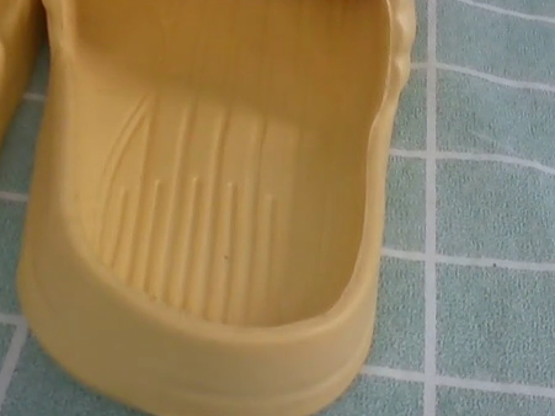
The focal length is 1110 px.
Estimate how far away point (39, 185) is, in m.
0.25
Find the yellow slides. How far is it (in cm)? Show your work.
Position in the image: (211, 124)
Opposite edges: (48, 98), (392, 125)
Size in pixels = √((392 - 48)² + (125 - 98)²) = 345 px
Real size ≈ 8.6 cm
Depth = focal length × real size / size in pixels = 1110 × 8.6 / 345 = 27.7 cm
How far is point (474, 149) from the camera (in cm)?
31.7
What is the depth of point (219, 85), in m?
0.30
